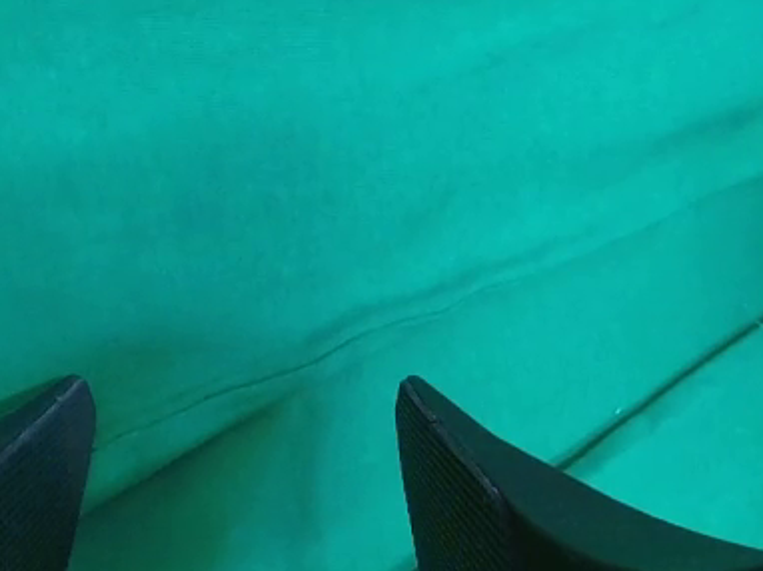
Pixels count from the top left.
Verify: TCP axis passes within 4 centimetres of the green cloth at (x=248, y=158). Yes or no?
Yes
If the gripper moves 3 centimetres in the direction it points, is it still short of the green cloth at (x=248, y=158), or not? Yes or no?
Yes
